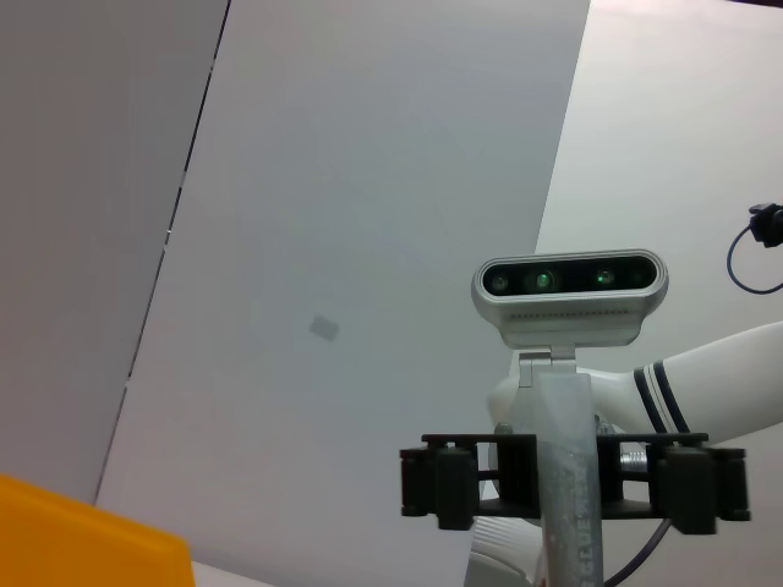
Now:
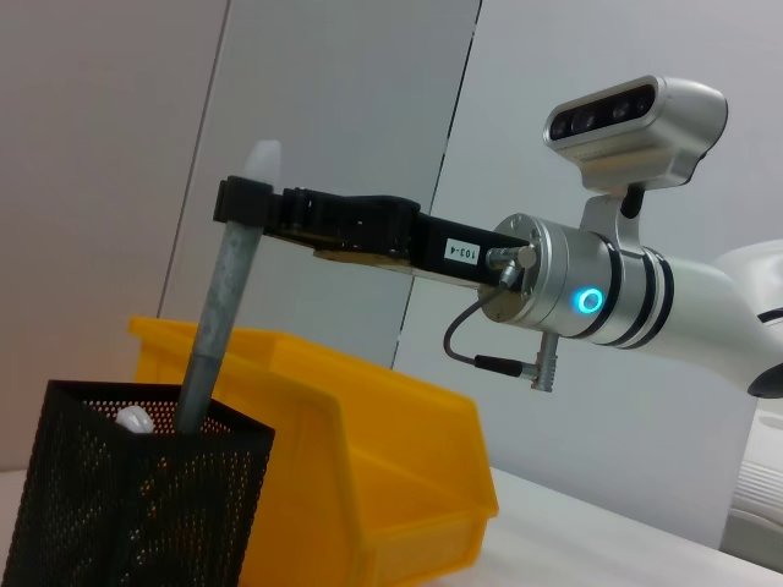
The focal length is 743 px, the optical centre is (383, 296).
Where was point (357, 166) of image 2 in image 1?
[61, 234]
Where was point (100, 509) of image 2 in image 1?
out of view
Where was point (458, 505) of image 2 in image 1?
out of view
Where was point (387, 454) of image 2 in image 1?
out of view
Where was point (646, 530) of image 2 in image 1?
out of view
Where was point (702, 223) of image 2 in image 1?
[435, 303]
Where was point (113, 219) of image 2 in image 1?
out of view
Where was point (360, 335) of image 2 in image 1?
[64, 429]
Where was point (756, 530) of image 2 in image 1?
[483, 570]
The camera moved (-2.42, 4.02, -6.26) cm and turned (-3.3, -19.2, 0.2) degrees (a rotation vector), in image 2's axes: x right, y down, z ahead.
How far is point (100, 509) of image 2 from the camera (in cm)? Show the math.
In image 1: out of view, so can't triangulate
Depth ≈ 28.4 cm
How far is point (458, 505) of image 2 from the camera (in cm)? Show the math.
In image 1: out of view, so can't triangulate
Depth ≈ 47.4 cm
